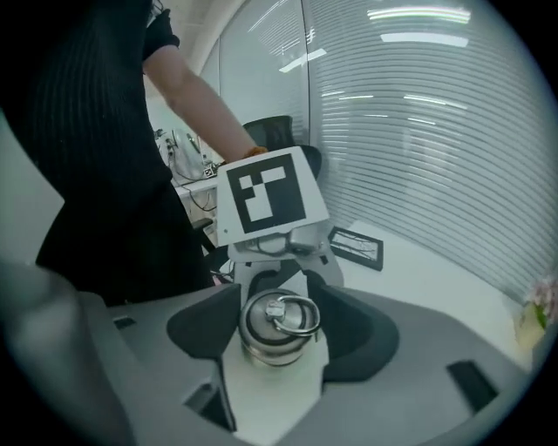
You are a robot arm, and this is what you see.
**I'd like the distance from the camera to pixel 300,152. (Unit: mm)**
~104 millimetres

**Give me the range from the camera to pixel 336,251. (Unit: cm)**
~31.3 centimetres

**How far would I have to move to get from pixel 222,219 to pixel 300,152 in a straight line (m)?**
~0.088 metres

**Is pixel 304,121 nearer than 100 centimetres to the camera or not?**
yes

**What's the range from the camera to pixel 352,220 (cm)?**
~49.4 centimetres

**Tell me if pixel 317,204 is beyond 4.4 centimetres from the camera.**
yes

